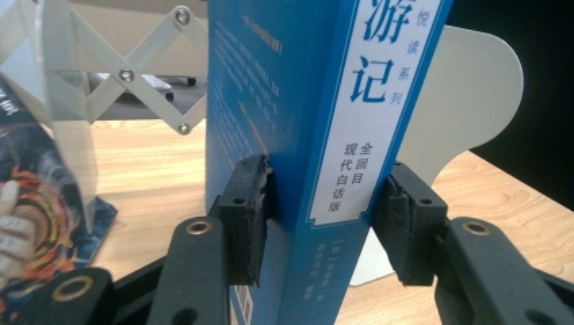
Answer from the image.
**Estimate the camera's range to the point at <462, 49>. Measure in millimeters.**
203 millimeters.

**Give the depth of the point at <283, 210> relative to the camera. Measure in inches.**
3.3 inches.

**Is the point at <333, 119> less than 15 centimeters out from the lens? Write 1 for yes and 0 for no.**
1

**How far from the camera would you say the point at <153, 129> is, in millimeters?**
355 millimeters.

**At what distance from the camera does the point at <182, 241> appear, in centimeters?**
6.3 centimeters.

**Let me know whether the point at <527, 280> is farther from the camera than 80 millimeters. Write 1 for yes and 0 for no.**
0

